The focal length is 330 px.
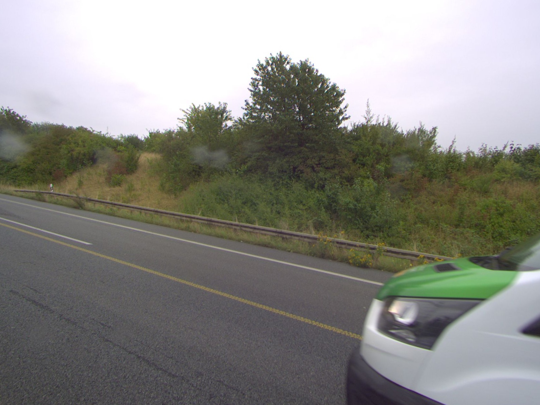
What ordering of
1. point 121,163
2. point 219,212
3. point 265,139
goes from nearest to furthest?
1. point 219,212
2. point 265,139
3. point 121,163

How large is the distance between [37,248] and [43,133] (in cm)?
4292

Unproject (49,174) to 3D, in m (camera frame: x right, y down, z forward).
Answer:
(-22.61, -2.74, 34.54)

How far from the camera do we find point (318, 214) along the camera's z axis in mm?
18406

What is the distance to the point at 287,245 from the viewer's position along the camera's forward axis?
13527 mm

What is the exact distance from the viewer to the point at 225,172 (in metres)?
23.3

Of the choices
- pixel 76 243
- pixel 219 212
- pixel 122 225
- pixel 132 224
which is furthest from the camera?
pixel 219 212

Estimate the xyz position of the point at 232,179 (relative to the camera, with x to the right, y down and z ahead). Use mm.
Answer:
(-2477, -1497, 22371)

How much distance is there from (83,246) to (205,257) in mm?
3031

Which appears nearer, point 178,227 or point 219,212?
point 178,227

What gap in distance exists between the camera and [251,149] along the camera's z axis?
24.7m

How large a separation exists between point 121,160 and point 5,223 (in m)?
22.4

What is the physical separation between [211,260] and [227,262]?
44 cm

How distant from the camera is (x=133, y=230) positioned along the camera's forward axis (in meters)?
13.6

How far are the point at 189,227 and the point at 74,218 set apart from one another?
5022 millimetres

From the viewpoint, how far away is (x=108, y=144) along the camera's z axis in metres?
38.6

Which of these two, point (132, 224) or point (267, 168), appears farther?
point (267, 168)

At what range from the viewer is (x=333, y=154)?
21101 millimetres

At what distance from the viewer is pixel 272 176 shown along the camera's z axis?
72.0 feet

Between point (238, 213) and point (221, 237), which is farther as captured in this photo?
point (238, 213)

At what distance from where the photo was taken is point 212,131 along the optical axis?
27.0 metres

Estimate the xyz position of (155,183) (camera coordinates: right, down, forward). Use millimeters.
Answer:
(-9890, -1610, 28852)

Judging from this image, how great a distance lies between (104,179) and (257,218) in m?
21.4
